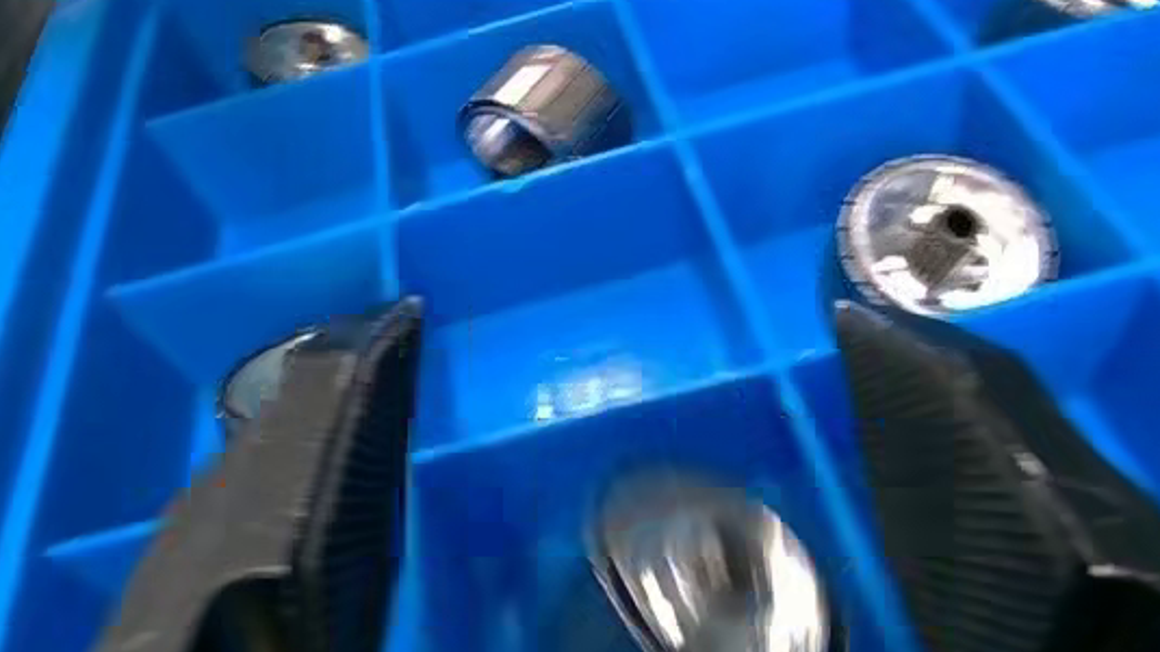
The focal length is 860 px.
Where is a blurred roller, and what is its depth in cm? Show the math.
Pixel: (712, 590)
Edge pixels: (639, 644), (794, 533)
Size in the image = sqrt((794 - 639)^2 + (644 - 533)^2) = 191 px
Real size ≈ 2.3 cm
Distance from the camera = focal length * real size / size in the image = 860 * 2.3 / 191 = 10.4 cm
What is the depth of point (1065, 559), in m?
0.060
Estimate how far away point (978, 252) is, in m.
0.137
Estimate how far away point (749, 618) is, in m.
0.096
